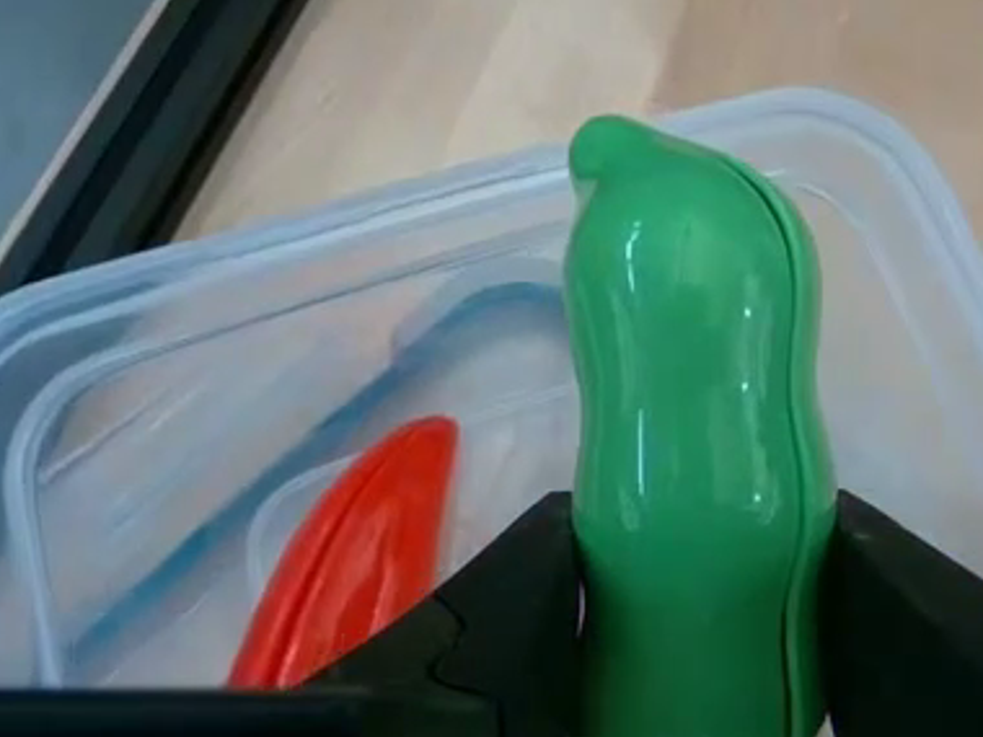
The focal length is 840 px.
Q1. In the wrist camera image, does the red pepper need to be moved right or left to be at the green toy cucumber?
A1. right

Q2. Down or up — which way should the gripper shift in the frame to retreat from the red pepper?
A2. up

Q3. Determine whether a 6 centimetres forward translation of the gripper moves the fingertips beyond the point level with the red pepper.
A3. Yes

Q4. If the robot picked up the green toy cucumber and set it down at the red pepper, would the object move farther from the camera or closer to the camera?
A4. farther

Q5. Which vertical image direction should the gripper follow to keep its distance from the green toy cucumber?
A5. down

